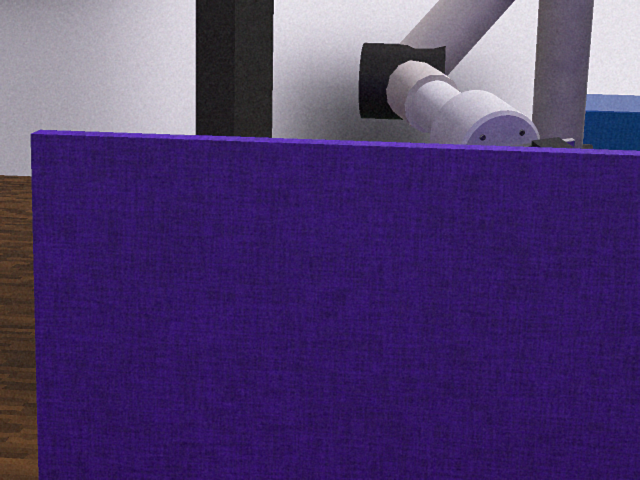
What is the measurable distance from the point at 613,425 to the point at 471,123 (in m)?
0.309

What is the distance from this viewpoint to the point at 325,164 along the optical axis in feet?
2.837

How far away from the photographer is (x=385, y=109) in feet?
4.183

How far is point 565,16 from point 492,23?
107 millimetres

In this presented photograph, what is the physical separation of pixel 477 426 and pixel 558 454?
54 mm

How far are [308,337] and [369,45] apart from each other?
0.462m

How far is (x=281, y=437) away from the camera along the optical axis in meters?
0.905

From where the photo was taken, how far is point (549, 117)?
1429 millimetres

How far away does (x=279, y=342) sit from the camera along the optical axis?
89.2 centimetres

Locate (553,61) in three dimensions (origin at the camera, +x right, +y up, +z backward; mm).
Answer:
(233, 178, -1395)

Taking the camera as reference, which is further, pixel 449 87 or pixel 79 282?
pixel 449 87

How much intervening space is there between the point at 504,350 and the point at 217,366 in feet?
0.603

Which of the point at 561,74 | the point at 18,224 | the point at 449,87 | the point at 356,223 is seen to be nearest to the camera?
the point at 356,223

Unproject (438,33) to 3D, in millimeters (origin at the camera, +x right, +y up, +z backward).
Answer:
(108, 189, -1274)

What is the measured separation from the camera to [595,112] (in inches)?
175.50

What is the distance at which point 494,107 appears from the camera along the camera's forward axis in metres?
1.105

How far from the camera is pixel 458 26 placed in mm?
1276

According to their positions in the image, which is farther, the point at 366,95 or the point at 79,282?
the point at 366,95

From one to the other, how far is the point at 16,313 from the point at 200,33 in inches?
63.77

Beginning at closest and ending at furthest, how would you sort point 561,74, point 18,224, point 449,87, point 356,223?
point 356,223 → point 449,87 → point 561,74 → point 18,224

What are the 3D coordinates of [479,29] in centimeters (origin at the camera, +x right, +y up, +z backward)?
(14.7, 19.4, -128.6)

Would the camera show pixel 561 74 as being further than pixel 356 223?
Yes

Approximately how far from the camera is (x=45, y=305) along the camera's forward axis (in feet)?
2.966
